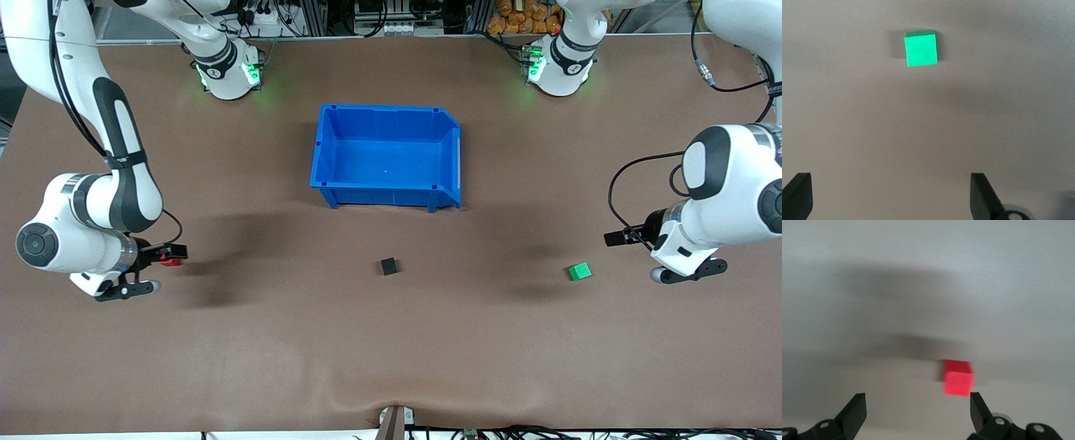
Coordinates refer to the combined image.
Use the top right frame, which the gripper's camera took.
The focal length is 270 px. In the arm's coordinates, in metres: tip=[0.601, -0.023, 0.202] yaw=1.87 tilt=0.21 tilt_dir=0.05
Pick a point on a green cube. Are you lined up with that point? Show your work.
Green cube: pixel (920, 49)
Going straight down, the gripper lands at: (908, 91)
Gap right in the picture ≈ 0.017 m
Gap up in the picture ≈ 0.062 m
Picture right, in the arm's axes = (cos(yaw), sin(yaw)) = (cos(1.87), sin(1.87)) = (-0.295, 0.956)
Picture up, in the arm's axes = (-sin(yaw), cos(yaw)) = (-0.956, -0.295)
Move = gap right * picture right + gap up * picture up = 0.017 * (-0.295, 0.956) + 0.062 * (-0.956, -0.295) = (-0.064, -0.002) m
Target = tip + move = (0.601, -0.023) + (-0.064, -0.002) = (0.537, -0.025) m
Distance to move = sqrt((-0.064)^2 + (-0.002)^2) = 0.064 m
Lined up (within 0.02 m)? 0.064 >= 0.02, so no
